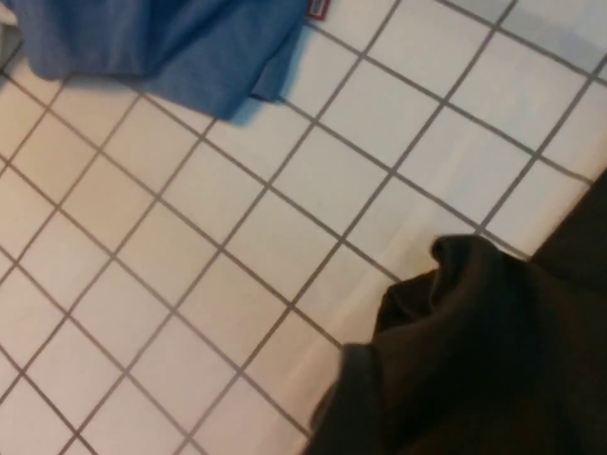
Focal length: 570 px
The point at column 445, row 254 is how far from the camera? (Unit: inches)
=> 9.5 in
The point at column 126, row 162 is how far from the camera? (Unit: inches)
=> 12.7 in
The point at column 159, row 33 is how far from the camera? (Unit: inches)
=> 12.5 in
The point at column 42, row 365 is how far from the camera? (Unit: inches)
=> 12.2 in
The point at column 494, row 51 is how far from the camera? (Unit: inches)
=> 10.8 in
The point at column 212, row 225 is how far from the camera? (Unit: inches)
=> 11.7 in
